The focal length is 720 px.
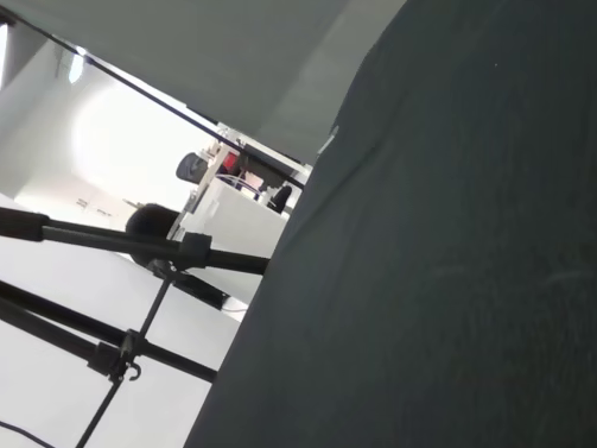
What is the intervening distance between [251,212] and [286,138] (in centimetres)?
30.0

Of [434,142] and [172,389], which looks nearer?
[434,142]

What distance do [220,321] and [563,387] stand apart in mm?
2352

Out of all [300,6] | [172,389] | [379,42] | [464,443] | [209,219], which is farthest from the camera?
[209,219]

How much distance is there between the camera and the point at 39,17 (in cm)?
220.4

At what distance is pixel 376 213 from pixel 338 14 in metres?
1.599

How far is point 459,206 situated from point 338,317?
0.373 feet

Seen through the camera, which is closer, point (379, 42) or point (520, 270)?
point (520, 270)

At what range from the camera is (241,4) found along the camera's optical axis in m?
2.005

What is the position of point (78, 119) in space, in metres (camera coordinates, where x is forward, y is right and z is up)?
(7.631, -2.294, 1.095)

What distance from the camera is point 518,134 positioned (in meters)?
0.316

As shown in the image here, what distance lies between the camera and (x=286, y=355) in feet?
1.550

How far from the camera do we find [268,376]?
1.595 feet

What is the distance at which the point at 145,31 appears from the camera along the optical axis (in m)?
2.170

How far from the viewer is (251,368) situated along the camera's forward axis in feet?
1.798

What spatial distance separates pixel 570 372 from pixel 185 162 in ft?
23.094

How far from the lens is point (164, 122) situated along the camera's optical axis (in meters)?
7.765

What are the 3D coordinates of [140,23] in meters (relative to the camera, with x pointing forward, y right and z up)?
(2.146, -0.464, 0.591)

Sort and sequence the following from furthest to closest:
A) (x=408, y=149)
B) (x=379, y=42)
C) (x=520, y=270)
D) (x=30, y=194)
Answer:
(x=30, y=194), (x=379, y=42), (x=408, y=149), (x=520, y=270)

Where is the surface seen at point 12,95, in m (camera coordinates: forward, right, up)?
(7.499, -2.926, 1.315)

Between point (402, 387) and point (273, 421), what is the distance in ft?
0.514

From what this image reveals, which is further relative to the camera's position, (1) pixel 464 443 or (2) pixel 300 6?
(2) pixel 300 6

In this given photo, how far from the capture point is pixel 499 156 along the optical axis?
0.323 m
